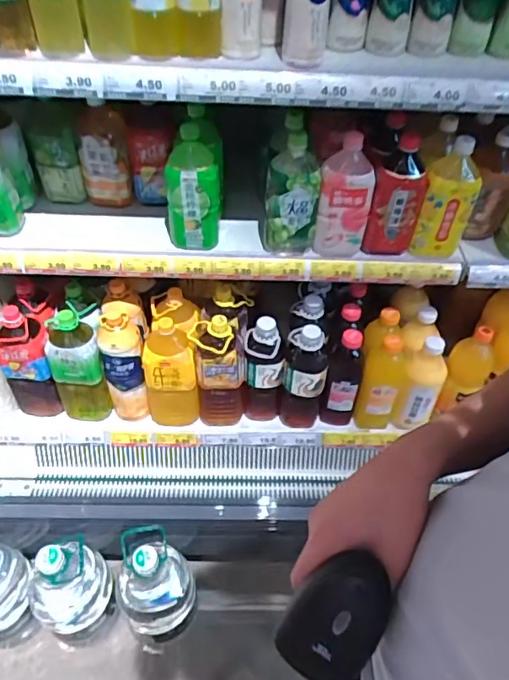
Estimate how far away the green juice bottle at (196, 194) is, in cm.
92.7
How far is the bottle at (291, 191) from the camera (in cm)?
92.6
